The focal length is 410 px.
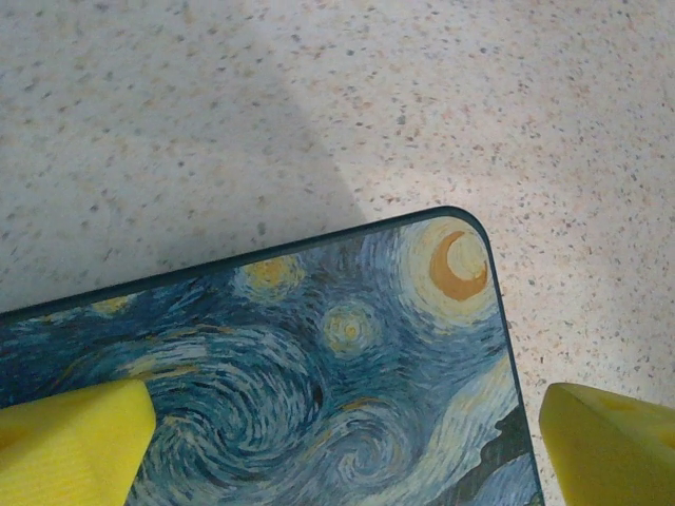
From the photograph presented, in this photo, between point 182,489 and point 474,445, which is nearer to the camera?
point 182,489

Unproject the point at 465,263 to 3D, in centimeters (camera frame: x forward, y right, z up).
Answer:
(11.9, 3.7, -0.3)

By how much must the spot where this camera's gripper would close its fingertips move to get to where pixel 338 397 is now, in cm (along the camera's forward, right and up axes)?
(1.3, -0.1, -0.4)

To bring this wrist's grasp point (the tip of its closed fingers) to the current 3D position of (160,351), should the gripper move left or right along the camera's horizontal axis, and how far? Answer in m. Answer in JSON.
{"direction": "left", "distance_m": 0.043}

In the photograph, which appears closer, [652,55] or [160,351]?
[160,351]

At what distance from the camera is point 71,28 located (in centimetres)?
15.5

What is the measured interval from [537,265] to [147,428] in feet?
0.657

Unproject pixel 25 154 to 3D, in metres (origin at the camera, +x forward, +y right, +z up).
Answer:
(0.150, -0.115, 0.036)

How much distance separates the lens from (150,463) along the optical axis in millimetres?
95

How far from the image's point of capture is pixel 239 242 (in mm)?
173

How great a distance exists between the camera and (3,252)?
14.8 centimetres

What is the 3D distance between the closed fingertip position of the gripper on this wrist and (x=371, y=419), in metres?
0.020

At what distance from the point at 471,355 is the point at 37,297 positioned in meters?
0.154

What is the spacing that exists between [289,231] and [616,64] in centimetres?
22.1

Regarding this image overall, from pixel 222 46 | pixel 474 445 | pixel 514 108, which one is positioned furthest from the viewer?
pixel 514 108

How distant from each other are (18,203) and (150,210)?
0.045 metres

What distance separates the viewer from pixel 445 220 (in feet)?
0.385

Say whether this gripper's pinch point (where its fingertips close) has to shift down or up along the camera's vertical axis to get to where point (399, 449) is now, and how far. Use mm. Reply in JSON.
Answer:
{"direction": "down", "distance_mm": 20}

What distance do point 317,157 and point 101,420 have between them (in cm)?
13.5

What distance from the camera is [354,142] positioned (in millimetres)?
189

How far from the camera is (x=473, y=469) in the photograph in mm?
118

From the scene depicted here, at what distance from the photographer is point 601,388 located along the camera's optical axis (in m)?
0.233

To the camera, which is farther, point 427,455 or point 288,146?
point 288,146

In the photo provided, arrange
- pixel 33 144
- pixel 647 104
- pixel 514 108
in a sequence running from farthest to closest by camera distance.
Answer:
pixel 647 104, pixel 514 108, pixel 33 144

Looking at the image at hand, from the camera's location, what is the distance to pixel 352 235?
0.357 feet

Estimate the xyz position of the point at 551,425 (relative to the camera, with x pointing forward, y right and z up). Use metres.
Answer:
(0.089, 0.047, -0.038)

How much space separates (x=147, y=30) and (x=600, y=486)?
0.202m
